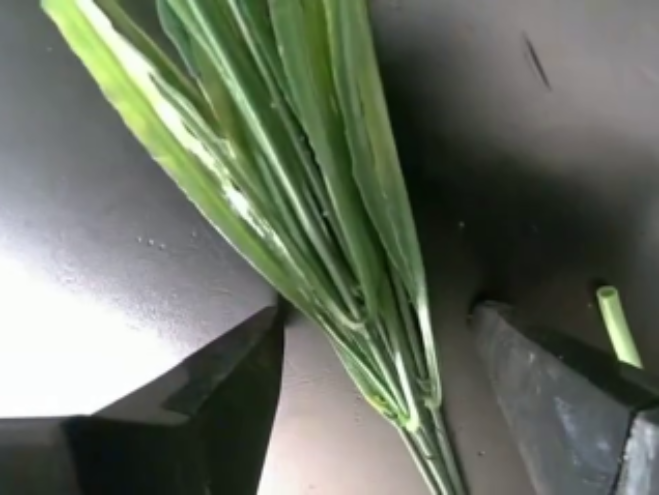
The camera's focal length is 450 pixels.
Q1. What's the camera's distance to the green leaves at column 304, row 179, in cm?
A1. Approx. 8.8 cm.

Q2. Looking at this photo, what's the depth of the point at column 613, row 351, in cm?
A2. Approx. 10.4 cm.

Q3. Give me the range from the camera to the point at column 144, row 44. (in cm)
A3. Approx. 8.3 cm.

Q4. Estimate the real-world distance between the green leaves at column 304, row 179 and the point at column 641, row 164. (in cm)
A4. Approx. 6.7 cm.

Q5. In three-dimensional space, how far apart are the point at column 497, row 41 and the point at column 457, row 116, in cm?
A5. Approx. 1.5 cm.

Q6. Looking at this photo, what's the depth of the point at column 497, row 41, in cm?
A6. Approx. 7.9 cm.

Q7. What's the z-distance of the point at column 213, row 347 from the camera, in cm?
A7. Approx. 7.9 cm.

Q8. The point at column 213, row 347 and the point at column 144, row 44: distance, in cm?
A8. Approx. 5.6 cm.

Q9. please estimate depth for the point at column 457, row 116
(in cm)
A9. Approx. 8.6 cm.

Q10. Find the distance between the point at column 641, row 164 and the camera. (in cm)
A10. Approx. 8.5 cm.

